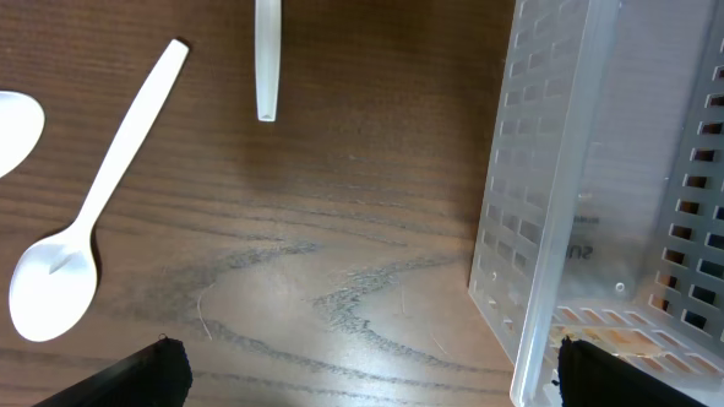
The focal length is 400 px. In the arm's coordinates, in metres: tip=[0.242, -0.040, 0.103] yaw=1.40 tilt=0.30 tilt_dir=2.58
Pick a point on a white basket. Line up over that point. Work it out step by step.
White basket: pixel (615, 264)
Spot straight below the gripper: (342, 245)
Error right in the image ≈ 0.154 m
Error up in the image ≈ -0.013 m
Image right, in the arm's axes = (cos(yaw), sin(yaw)) = (cos(1.40), sin(1.40)) = (0.170, 0.985)
Image up, in the arm's axes = (-sin(yaw), cos(yaw)) = (-0.985, 0.170)
Move = error right × image right + error up × image up = 0.154 × (0.170, 0.985) + (-0.013) × (-0.985, 0.170) = (0.039, 0.149) m
Goal = tip + move = (0.242, -0.040) + (0.039, 0.149) = (0.281, 0.109) m
Length of the move = √(0.039² + 0.149²) = 0.154 m
Lined up already (within 0.02 m)? 0.154 ≥ 0.02, so no
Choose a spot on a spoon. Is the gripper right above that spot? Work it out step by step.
Spoon: pixel (54, 276)
Spot straight below the gripper: (342, 245)
Error right in the image ≈ -0.140 m
Error up in the image ≈ -0.011 m
Image right, in the arm's axes = (cos(yaw), sin(yaw)) = (cos(1.40), sin(1.40)) = (0.170, 0.985)
Image up, in the arm's axes = (-sin(yaw), cos(yaw)) = (-0.985, 0.170)
Move = error right × image right + error up × image up = -0.140 × (0.170, 0.985) + (-0.011) × (-0.985, 0.170) = (-0.013, -0.140) m
Goal = tip + move = (0.242, -0.040) + (-0.013, -0.140) = (0.229, -0.180) m
Length of the move = √((-0.013)² + (-0.140)²) = 0.141 m
Lined up (within 0.02 m)? 0.141 ≥ 0.02, so no
